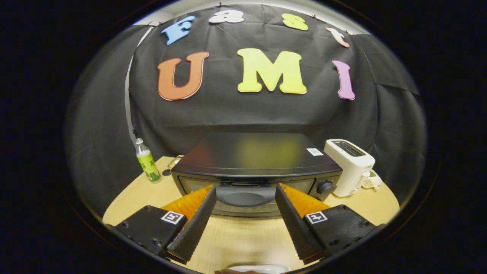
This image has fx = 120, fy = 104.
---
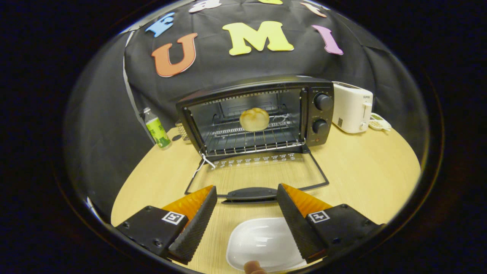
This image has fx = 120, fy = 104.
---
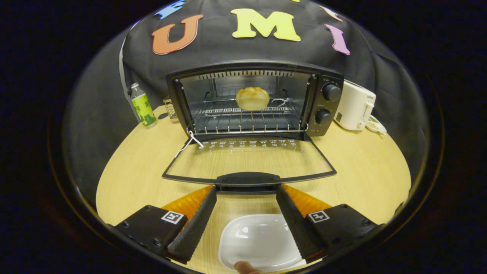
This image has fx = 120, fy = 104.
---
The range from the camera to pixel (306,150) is 25.6 cm.
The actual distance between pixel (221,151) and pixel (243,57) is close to 48.5 cm.
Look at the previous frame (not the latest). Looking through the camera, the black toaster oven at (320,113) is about 21.9 cm away.
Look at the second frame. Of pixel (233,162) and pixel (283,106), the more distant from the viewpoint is pixel (283,106).
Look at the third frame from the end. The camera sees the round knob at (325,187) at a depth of 18.5 cm.
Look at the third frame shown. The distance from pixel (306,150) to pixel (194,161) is 24.6 cm.
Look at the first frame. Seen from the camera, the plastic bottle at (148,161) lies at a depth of 33.5 cm.
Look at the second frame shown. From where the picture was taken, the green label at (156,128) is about 38.0 cm away.
